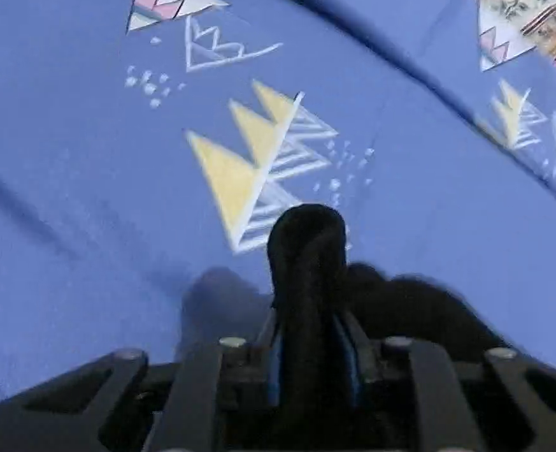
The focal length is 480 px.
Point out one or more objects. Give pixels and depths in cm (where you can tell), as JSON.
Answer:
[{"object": "black pants", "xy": [307, 236]}, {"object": "blue bedsheet", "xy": [17, 39], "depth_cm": 24.5}]

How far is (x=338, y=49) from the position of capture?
386mm

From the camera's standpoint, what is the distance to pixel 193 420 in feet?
0.233

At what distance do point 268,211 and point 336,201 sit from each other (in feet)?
0.156

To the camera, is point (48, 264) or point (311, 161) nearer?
point (48, 264)

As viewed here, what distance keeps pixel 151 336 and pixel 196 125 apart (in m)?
0.127

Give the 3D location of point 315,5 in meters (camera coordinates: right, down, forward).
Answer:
(0.032, -0.203, 0.404)

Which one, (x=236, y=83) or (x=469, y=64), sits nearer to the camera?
(x=236, y=83)

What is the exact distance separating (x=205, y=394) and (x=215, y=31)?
0.997 feet

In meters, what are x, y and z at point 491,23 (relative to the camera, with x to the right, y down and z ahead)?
(0.225, -0.216, 0.439)

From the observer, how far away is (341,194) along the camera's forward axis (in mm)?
283

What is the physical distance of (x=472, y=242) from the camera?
0.314 meters

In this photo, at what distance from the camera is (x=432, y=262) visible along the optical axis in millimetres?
286

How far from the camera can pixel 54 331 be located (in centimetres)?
17.3

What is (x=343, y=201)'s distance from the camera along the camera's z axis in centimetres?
28.0

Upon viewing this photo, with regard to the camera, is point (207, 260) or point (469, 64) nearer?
point (207, 260)

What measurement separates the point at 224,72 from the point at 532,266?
0.888 feet

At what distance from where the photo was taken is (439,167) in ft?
1.139
